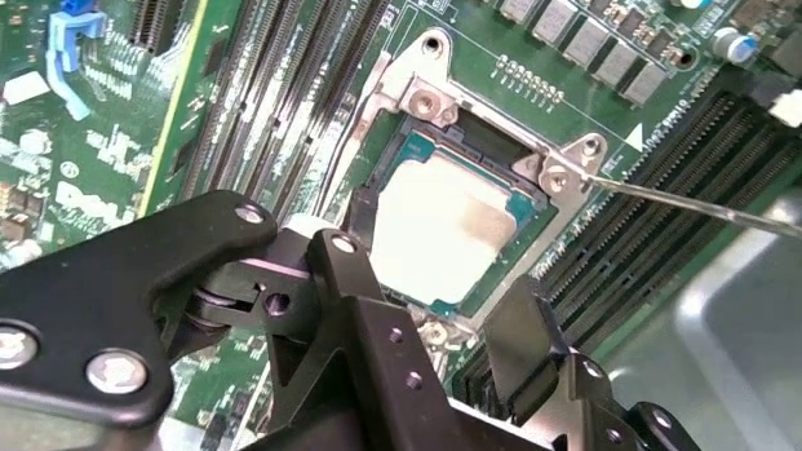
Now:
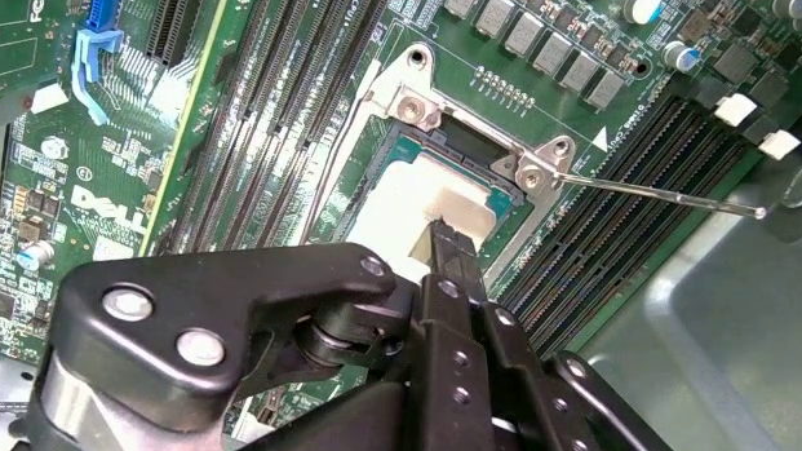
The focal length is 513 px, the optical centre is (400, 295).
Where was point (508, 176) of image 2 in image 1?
[530, 177]
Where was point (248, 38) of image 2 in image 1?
[243, 22]
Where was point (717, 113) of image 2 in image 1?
[773, 111]
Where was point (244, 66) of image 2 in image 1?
[240, 53]
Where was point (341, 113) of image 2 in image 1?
[347, 106]
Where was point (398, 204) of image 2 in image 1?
[409, 207]
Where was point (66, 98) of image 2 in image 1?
[47, 88]
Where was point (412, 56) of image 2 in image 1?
[427, 43]
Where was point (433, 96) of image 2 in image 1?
[449, 89]
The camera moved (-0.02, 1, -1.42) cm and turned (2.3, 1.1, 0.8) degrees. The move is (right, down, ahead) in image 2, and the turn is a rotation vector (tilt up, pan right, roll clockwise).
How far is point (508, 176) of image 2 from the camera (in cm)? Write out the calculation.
In image 1: (530, 177)
Lens distortion: small
Corrected for the turn = (530, 177) rotated by (-2.3, -1.1, -0.8) degrees = (517, 197)
Disparity in y = 197 - 176 = 21 px
Pixels from centre = 197 - 295 = -98 px
Depth = (focal length * move down - pixels from centre * move ahead) / disparity = (513 * 1 - (-98) * (-1.42)) / 21 = (513 - 139.16) / 21 = 373.84 / 21 = 17.8 cm
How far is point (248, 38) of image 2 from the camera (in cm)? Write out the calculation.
In image 1: (243, 22)
Lens distortion: small
Corrected for the turn = (243, 22) rotated by (-2.3, -1.1, -0.8) degrees = (232, 49)
Disparity in x = 232 - 248 = -16 px
Pixels from centre = 232 - 400 = -168 px
Depth = (focal length * move right - pixels from centre * move ahead) / disparity = (513 * (-0.02) - (-168) * (-1.42)) / (-16) = (-10.26 - 238.56) / (-16) = -248.82 / (-16) = 15.6 cm
